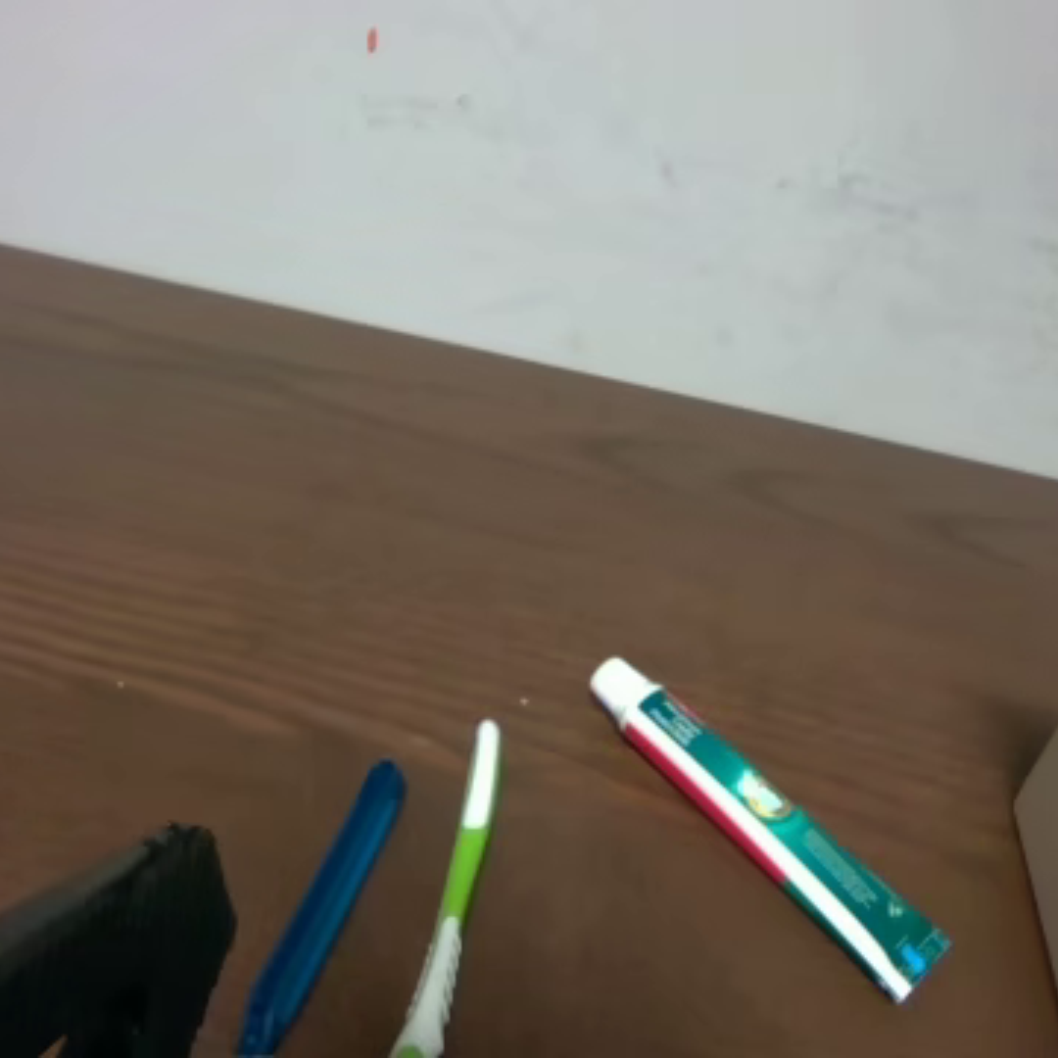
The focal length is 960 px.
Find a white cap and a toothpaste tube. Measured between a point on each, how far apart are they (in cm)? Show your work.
White cap: at (621, 686), depth ≈ 34.1 cm
Toothpaste tube: at (880, 930), depth ≈ 28.5 cm
Offset across the image ≈ 10.2 cm
Depth offset = 34.1 − 28.5 = 5.6 cm
Total distance = √(offset across the image² + depth offset²) = √(10.2² + 5.6²) = 11.6 cm
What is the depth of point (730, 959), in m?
0.279
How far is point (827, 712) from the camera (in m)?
0.381
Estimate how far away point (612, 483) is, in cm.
50.3
